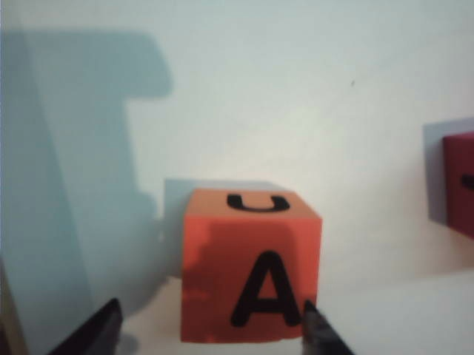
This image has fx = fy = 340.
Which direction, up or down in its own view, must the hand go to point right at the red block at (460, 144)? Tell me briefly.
The gripper should go up.
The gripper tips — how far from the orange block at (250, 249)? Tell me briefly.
I estimate 34mm.
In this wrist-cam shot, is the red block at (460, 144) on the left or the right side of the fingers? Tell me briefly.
It's right for the red block at (460, 144).
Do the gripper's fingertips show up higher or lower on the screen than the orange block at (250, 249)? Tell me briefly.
In the frame, the gripper's fingertips appear lower than the orange block at (250, 249).
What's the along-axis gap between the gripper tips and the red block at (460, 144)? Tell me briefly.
Still 88mm.
